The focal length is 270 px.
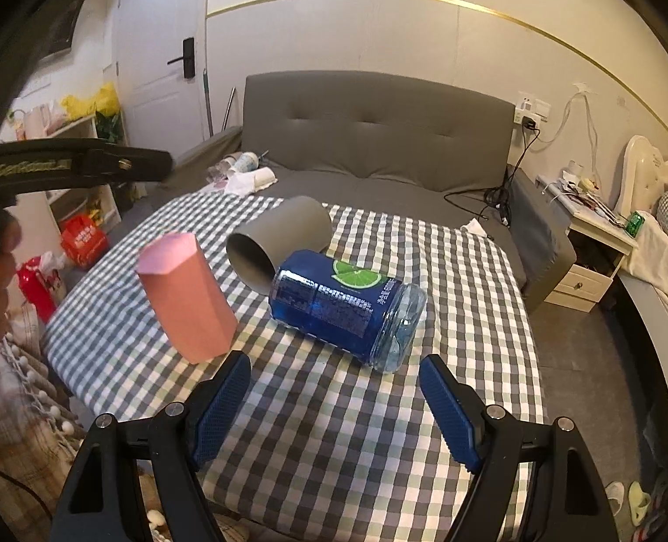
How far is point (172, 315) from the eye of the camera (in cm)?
16.9

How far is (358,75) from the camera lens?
2.852ft

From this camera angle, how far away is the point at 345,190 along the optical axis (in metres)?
0.950

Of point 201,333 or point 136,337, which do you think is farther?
point 136,337

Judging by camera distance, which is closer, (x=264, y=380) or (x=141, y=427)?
(x=141, y=427)

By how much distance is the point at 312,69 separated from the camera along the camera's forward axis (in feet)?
3.100

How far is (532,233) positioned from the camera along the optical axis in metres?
0.673

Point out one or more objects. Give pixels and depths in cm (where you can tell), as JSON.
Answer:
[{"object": "bedside cabinet", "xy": [595, 253]}, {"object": "grey cup", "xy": [277, 242], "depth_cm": 23.5}, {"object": "pink hexagonal cup", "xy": [187, 294], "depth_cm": 16.8}, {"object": "grey sofa", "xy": [380, 134], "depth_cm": 96.4}, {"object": "checked tablecloth", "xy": [336, 406], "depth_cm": 18.4}, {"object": "lime label", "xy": [347, 303], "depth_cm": 18.0}]

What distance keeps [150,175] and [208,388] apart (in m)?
0.114

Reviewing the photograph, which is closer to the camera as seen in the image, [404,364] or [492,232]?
[404,364]

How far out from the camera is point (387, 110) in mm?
909

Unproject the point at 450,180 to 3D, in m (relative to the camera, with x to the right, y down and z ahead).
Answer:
(0.463, -0.369, 0.968)

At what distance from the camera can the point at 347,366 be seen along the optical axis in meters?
0.211

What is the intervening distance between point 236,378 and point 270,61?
1.354 m

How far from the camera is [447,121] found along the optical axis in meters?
0.865

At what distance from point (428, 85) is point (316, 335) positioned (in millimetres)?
1058

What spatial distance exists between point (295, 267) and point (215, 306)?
2.76 inches

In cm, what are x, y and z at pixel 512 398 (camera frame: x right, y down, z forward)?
(15.6, 11.0, 17.9)
